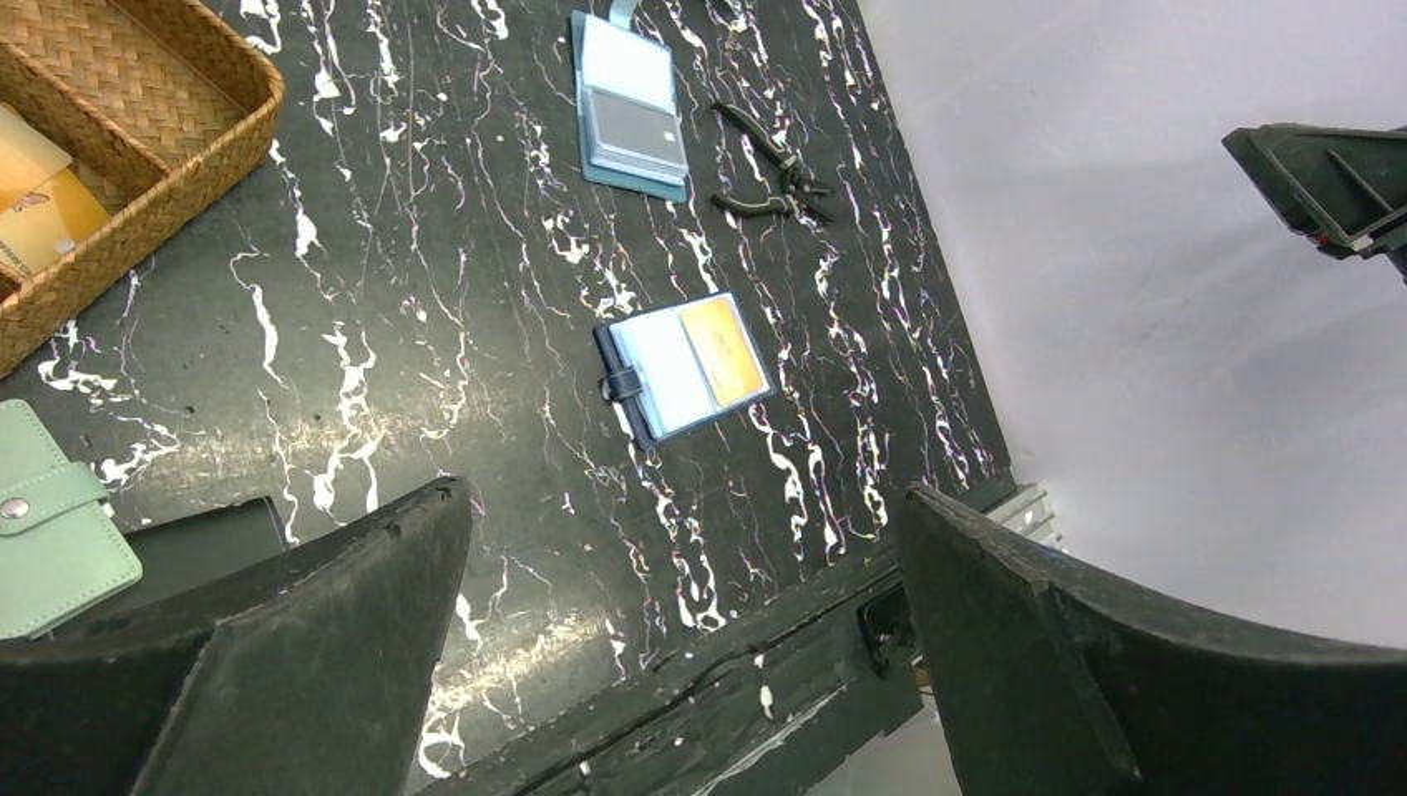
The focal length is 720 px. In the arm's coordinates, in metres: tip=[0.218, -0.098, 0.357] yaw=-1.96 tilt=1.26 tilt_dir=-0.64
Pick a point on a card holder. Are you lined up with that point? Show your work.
Card holder: pixel (70, 564)
Spot straight below the gripper: (319, 574)
Gap right in the picture: about -0.110 m
Gap up in the picture: about -0.003 m
Picture right, in the arm's axes = (cos(yaw), sin(yaw)) = (cos(-1.96), sin(-1.96)) = (-0.379, -0.925)
Picture up, in the arm's axes = (-sin(yaw), cos(yaw)) = (0.925, -0.379)
Move = gap right * picture right + gap up * picture up = -0.110 * (-0.379, -0.925) + (-0.003) * (0.925, -0.379) = (0.039, 0.103) m
Target = tip + move = (0.218, -0.098) + (0.039, 0.103) = (0.257, 0.005) m
Length of the move = sqrt(0.039^2 + 0.103^2) = 0.110 m
Lined up (within 0.02 m)? 0.110 >= 0.02, so no
